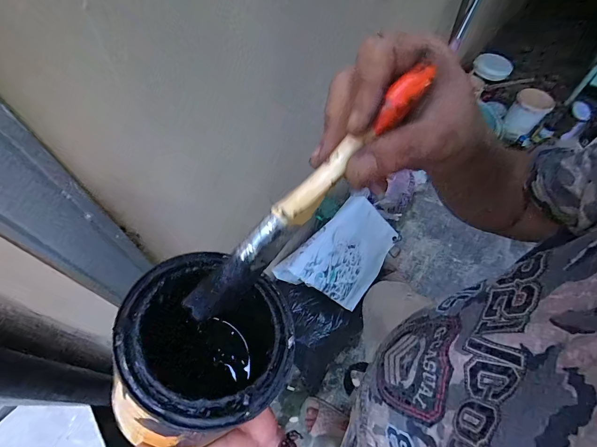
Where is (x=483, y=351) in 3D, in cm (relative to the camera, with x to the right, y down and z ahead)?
(13.9, 9.6, 23.2)

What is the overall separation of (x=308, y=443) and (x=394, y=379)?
97.8 cm

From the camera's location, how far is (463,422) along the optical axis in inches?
8.57

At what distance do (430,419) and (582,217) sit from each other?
0.653ft

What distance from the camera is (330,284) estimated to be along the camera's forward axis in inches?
37.98

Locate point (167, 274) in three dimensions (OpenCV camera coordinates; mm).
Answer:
(-87, 34, 206)

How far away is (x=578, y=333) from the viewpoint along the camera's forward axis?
18.3 cm

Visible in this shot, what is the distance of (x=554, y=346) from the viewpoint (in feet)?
0.63

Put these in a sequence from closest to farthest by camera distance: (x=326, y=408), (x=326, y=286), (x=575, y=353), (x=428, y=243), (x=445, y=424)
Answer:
(x=575, y=353)
(x=445, y=424)
(x=326, y=286)
(x=326, y=408)
(x=428, y=243)

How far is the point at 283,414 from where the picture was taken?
1110 millimetres

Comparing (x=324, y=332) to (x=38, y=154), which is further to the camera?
(x=324, y=332)

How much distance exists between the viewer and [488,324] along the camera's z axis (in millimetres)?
244

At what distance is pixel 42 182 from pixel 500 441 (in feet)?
1.29

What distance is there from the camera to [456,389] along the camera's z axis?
244 millimetres

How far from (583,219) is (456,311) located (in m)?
0.12

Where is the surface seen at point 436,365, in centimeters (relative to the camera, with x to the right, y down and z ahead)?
(11.8, 12.2, 26.6)

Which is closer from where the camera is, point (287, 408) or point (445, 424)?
point (445, 424)

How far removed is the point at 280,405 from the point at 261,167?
3.113 feet

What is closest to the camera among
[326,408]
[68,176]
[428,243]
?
[68,176]

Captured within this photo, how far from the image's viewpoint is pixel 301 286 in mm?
997

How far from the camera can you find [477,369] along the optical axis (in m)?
0.23

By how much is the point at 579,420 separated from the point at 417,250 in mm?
1189

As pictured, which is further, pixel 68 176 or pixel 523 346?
pixel 68 176
